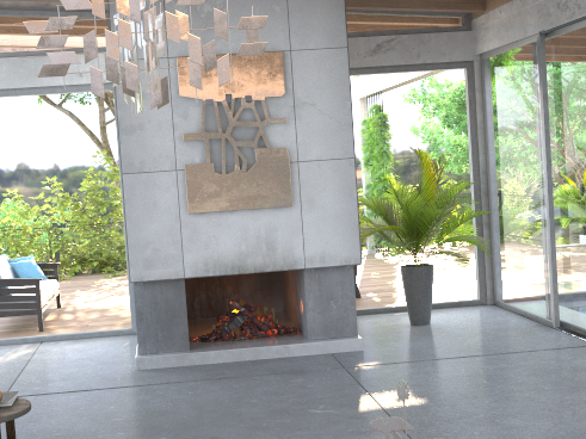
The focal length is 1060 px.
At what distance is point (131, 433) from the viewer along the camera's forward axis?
6942 mm

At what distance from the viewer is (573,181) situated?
9.46m

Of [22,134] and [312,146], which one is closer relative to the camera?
[312,146]

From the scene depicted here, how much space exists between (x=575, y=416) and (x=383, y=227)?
3957 millimetres

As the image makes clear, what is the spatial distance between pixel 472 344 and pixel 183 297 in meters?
2.59

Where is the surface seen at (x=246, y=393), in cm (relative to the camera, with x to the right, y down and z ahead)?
(-35, 131, 796)

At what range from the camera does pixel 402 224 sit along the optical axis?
10.6 metres

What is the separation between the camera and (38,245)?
11.1m

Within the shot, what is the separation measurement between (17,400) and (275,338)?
153 inches

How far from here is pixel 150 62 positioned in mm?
3621

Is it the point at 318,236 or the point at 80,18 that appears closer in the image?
the point at 318,236

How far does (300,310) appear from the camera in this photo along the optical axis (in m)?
9.92

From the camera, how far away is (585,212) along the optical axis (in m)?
9.24

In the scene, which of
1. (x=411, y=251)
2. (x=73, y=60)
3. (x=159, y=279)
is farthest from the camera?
(x=411, y=251)

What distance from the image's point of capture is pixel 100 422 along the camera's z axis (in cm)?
730

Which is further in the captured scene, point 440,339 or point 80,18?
point 80,18

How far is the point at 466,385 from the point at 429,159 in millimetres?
3302

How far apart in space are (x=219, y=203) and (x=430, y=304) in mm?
2665

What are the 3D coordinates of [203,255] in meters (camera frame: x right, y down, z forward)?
(-0.78, 0.32, 9.20)

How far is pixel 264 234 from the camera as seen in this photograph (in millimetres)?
9262

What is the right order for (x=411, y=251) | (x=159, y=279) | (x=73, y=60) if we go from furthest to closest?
(x=411, y=251), (x=159, y=279), (x=73, y=60)

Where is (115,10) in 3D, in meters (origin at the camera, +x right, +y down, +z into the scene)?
(-1.52, -1.79, 9.02)

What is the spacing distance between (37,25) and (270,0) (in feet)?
18.9
